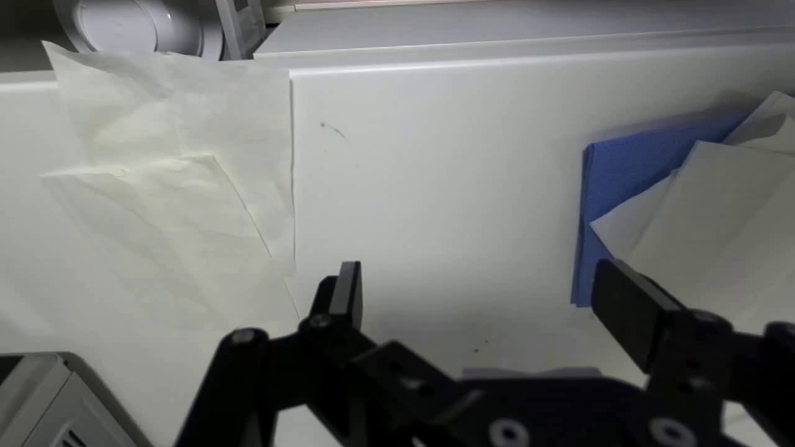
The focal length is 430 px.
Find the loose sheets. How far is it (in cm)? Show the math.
Position in the image: (180, 205)
Edges: (47, 185), (291, 188)
Size in the image = √((291 − 47)² + (188 − 185)²) = 244 px
Real size ≈ 19.2 cm
Depth = focal length × real size / size in the image = 430 × 19.2 / 244 = 33.8 cm
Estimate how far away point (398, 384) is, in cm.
8.5
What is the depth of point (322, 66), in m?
0.286
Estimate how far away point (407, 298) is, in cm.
41.7
